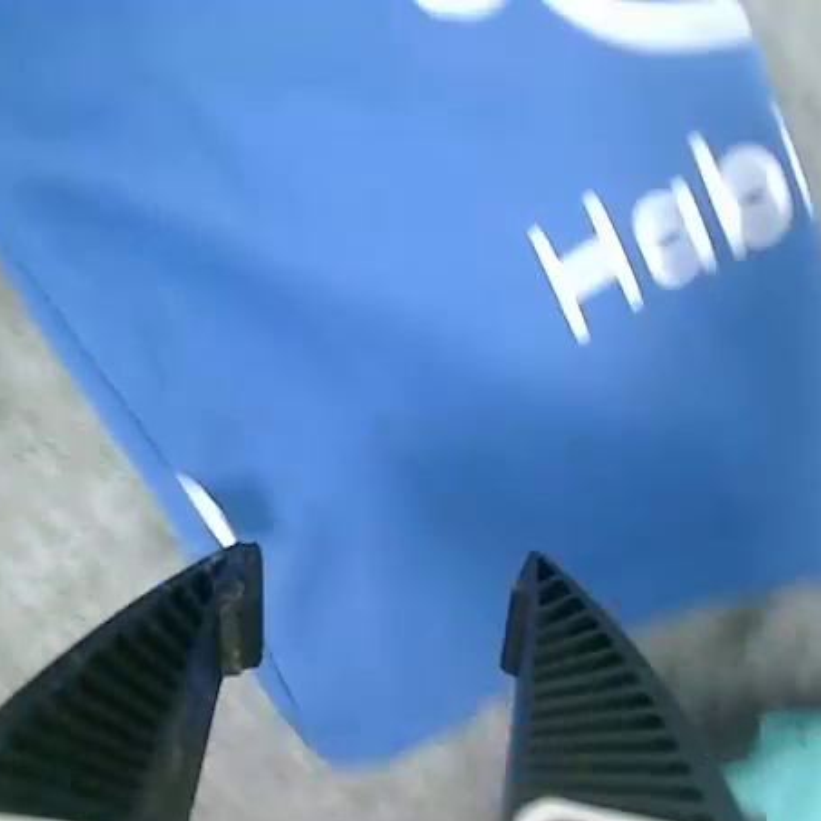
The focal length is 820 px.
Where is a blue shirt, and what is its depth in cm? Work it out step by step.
Location: (414, 272)
Opposite edges: (85, 392), (781, 118)
Size in the image = sqrt((781 - 85)^2 + (392 - 118)^2) = 748 px
Physical size ≈ 16.0 cm
Depth = focal length * physical size / size in the image = 820 * 16.0 / 748 = 17.5 cm
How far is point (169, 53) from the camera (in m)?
0.163
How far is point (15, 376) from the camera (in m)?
0.183
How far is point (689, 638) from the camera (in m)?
0.217
